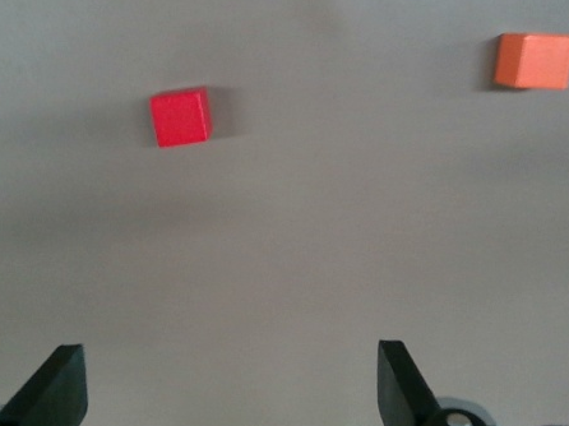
Input: Suppose the orange cube at column 532, row 60 gets towed away from the red block at column 180, row 111. Which side of the orange cube at column 532, row 60 is at the back, left or right?
Output: left
Input: Working right-to-left across the frame, which of the red block at column 180, row 111 and the orange cube at column 532, row 60 gets handled last, the red block at column 180, row 111 or the orange cube at column 532, row 60?
Output: the red block
